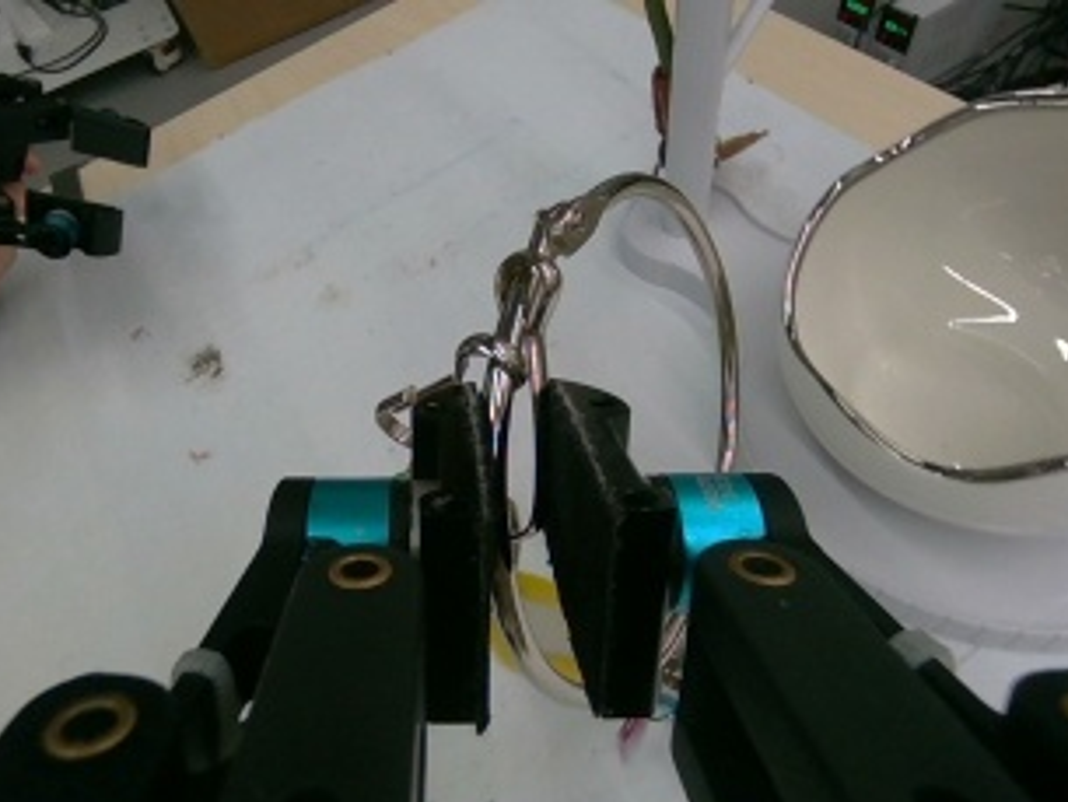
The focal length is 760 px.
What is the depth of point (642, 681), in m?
0.083
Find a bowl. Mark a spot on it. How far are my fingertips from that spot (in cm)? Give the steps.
Where the fingertips would meet: pixel (494, 463), depth ≈ 11.2 cm
Bowl: pixel (978, 348), depth ≈ 28.2 cm
Ahead = object depth − fingertip depth = 28.2 − 11.2 = 17.0 cm
Right of the fingertips ≈ 19.5 cm
Down from the fingertips ≈ -3.3 cm
Total distance = √(ahead² + right² + down²) = √(17.0² + 19.5² + (-3.3)²) = 26.1 cm
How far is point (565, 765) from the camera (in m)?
0.253
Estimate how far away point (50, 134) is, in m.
0.400
